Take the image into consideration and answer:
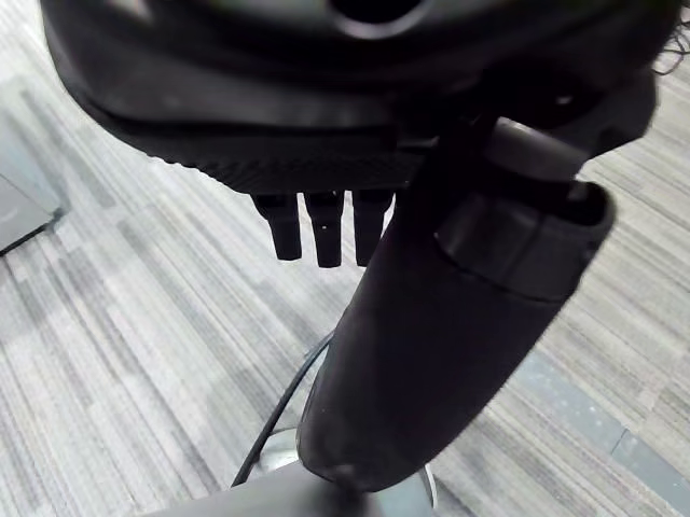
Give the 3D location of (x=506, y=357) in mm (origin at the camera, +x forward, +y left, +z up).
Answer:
(71, -32, -19)

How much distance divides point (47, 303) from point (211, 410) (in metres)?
0.40

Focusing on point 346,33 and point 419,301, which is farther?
point 419,301

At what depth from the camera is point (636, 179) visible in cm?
82.5

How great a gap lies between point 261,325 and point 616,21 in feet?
2.07

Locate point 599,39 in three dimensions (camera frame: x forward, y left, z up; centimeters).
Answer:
(4.5, -3.4, 3.3)

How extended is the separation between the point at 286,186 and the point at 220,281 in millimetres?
632

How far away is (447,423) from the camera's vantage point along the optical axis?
0.08 metres

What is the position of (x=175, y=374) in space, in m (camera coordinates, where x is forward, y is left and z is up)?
(0.578, 0.321, -0.181)

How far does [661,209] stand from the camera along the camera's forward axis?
2.581 ft

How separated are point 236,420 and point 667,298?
88.5 cm

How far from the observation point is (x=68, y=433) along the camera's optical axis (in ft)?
1.74

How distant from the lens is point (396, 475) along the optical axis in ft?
0.32

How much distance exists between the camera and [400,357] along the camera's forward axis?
7.7 cm

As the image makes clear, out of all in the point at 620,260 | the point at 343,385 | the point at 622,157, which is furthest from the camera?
the point at 622,157

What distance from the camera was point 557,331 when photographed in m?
0.64

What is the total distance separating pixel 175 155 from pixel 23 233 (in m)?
0.92

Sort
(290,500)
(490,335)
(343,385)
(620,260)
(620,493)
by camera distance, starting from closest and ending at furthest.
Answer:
(490,335) < (343,385) < (290,500) < (620,493) < (620,260)

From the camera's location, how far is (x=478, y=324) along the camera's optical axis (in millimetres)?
67

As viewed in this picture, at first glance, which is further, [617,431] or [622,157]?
[622,157]

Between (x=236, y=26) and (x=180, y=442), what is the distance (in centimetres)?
64.0

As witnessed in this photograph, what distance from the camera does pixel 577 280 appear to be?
0.202ft

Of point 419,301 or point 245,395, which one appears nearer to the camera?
point 419,301
